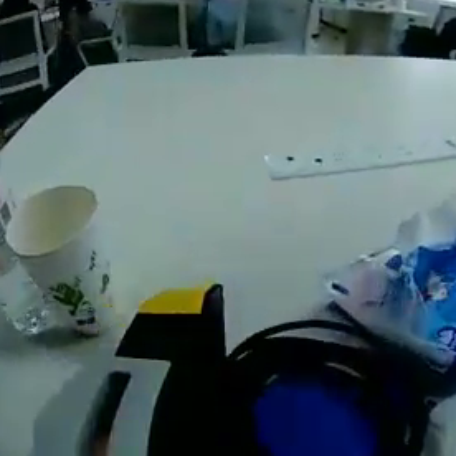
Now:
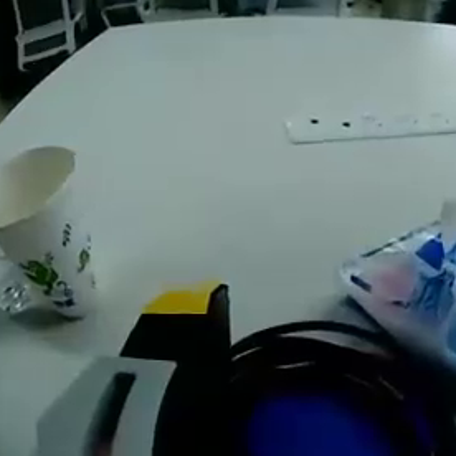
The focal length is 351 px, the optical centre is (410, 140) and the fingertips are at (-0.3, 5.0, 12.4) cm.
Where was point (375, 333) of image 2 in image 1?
[353, 327]
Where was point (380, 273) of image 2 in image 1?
[355, 280]
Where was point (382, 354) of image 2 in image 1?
[363, 346]
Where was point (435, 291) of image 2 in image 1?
[397, 289]
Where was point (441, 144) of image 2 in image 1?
[405, 174]
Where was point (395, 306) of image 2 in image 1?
[368, 305]
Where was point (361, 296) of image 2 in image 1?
[341, 300]
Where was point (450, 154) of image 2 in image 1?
[412, 182]
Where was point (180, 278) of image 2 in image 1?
[175, 284]
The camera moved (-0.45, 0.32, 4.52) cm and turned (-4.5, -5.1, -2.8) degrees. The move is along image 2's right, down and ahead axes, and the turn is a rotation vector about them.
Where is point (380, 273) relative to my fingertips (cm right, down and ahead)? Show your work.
Same point in image 1: (355, 280)
Lens distortion: too large to triangulate
Estimated depth ≈ 15.2 cm
Right of the camera ≈ -1.4 cm
Down from the camera ≈ 6.1 cm
Offset = (right, down, depth) − fingertips = (-1.4, 6.1, 15.2) − (-0.3, 5.0, 12.4) = (-1.1, 1.1, 2.8) cm
Would closing now pinch that exact spot? no
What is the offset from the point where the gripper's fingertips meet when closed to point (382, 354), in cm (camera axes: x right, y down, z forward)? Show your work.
Same point in image 1: (363, 346)
Lens distortion: large, but it has little effect on this depth
Without the rotation = (363, 346) rotated by (4.5, 5.1, 2.8) degrees = (387, 307)
Disparity in y = 307 − 354 = -47 px
Pixels from centre = 307 − 140 = 167 px
Depth = (focal length × move down − pixels from centre × move ahead) ÷ disparity = (351 × 0.32 − 167 × 4.52) ÷ (-47) = (112.32 − 754.84) ÷ (-47) = -642.52 ÷ (-47) = 13.7 cm
Right of the camera ≈ -1.3 cm
Down from the camera ≈ 9.6 cm
Offset = (right, down, depth) − fingertips = (-1.3, 9.6, 13.7) − (-0.3, 5.0, 12.4) = (-1.0, 4.6, 1.3) cm
Would closing now pinch that exact spot? no
